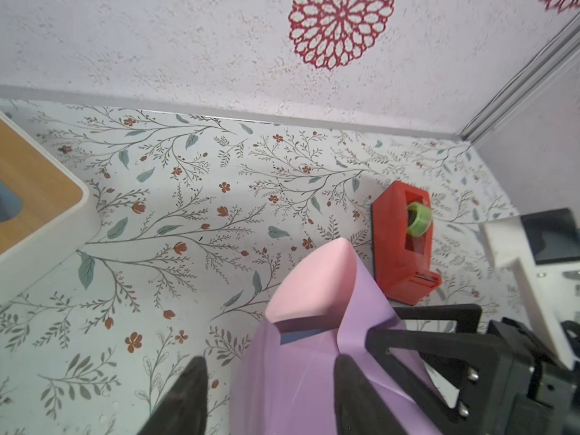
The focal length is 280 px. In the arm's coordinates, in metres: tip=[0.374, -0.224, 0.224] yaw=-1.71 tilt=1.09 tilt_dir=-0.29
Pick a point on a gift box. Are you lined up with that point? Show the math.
Gift box: at (299, 337)
Spot straight below the gripper: (215, 397)
Offset right in the image ≈ 0.041 m
Offset up in the image ≈ 0.029 m
Image right, in the arm's axes = (cos(yaw), sin(yaw)) = (cos(-1.71), sin(-1.71)) = (-0.139, -0.990)
Image up, in the arm's axes = (-sin(yaw), cos(yaw)) = (0.990, -0.139)
Move = offset right × image right + offset up × image up = 0.041 × (-0.139, -0.990) + 0.029 × (0.990, -0.139) = (0.023, -0.045) m
New position = tip + move = (0.374, -0.224) + (0.023, -0.045) = (0.397, -0.269) m
Length of the move = √(0.023² + (-0.045)²) = 0.051 m
Lined up (within 0.02 m)? 0.051 ≥ 0.02, so no
